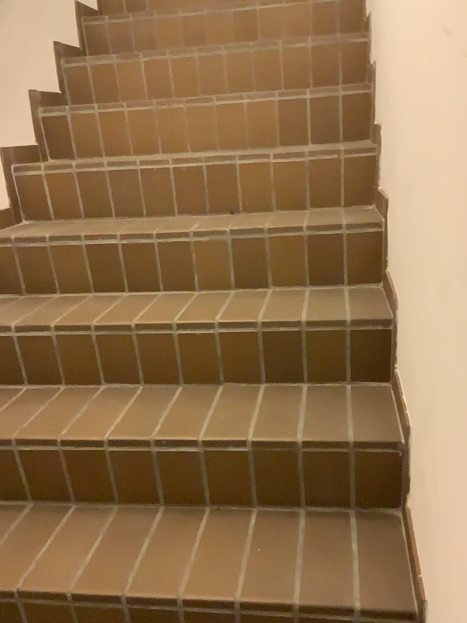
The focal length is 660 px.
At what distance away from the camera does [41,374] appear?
174cm

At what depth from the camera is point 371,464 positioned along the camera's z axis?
136 cm

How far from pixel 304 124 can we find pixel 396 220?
0.94 m

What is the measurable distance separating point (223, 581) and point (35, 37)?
2.00m

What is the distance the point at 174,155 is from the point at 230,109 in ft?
1.12

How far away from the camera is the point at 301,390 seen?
161 centimetres

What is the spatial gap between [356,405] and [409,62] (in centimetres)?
73

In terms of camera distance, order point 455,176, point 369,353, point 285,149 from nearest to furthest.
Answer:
point 455,176, point 369,353, point 285,149

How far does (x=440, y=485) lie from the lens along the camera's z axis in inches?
34.9

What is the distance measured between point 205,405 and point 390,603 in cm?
62

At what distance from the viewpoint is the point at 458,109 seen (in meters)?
0.75

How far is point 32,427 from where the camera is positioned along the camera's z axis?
4.96 feet

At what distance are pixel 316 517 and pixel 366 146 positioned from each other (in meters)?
1.23

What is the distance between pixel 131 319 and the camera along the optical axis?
66.5 inches

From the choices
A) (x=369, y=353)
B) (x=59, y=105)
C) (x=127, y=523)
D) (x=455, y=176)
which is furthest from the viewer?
(x=59, y=105)

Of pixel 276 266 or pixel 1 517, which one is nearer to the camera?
pixel 1 517

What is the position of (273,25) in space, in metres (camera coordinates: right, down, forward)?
(0.17, -1.19, 2.76)

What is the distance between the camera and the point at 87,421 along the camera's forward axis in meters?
1.53

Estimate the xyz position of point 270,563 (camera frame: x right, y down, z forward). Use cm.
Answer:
(7, 49, 126)

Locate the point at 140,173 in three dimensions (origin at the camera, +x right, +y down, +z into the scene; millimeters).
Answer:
(-299, -442, 2128)

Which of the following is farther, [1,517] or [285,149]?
[285,149]

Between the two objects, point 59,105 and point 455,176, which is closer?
point 455,176

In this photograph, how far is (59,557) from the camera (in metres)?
1.32
